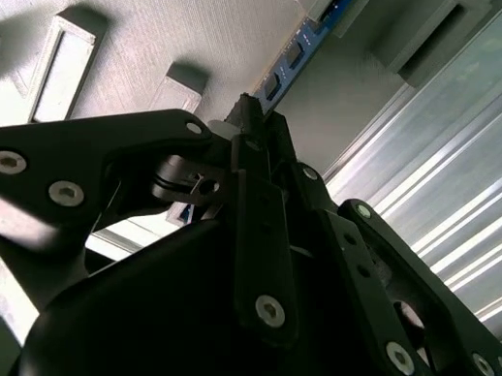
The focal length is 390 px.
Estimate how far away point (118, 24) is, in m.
0.156
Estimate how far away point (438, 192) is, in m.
0.202
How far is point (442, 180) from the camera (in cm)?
19.7
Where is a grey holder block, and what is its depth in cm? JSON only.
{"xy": [425, 37], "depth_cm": 13.1}
